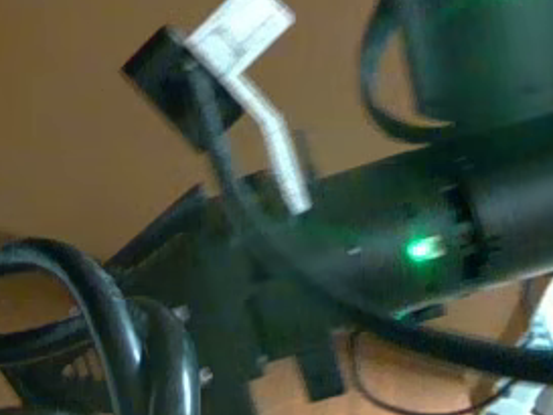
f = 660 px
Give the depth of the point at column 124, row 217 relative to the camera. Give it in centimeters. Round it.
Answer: 96
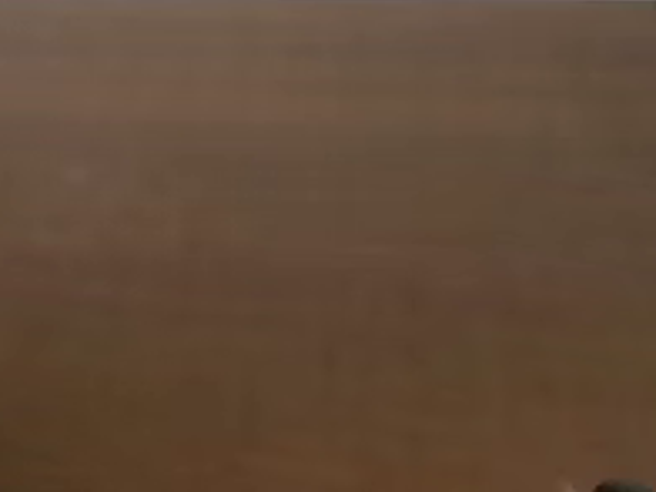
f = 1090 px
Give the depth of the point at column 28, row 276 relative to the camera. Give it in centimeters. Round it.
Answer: 40
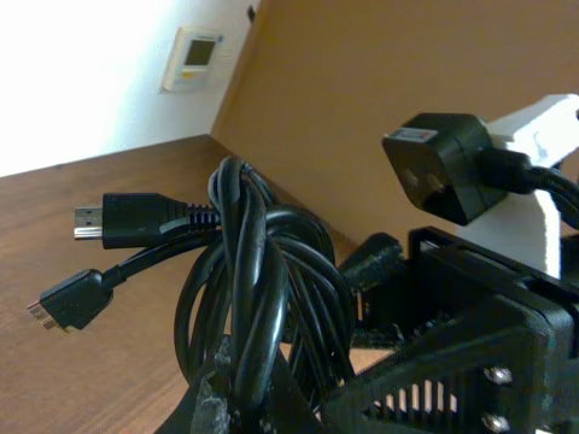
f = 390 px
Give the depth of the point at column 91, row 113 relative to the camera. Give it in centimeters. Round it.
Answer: 65
